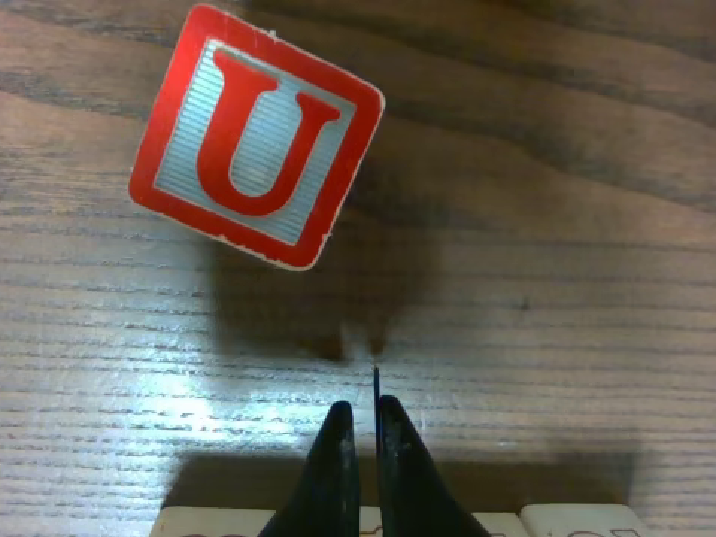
(1) Does the surface at <601, 463> lie beyond 0.05 m of the camera? Yes or no?
Solution: yes
(2) Distance from the surface at <351, 105> to the surface at <484, 151> in m? Roughly is fine. Number only.
Solution: 0.04
(3) Pick the farther one: the surface at <230, 78> or the surface at <484, 151>.
Solution: surface at <484, 151>
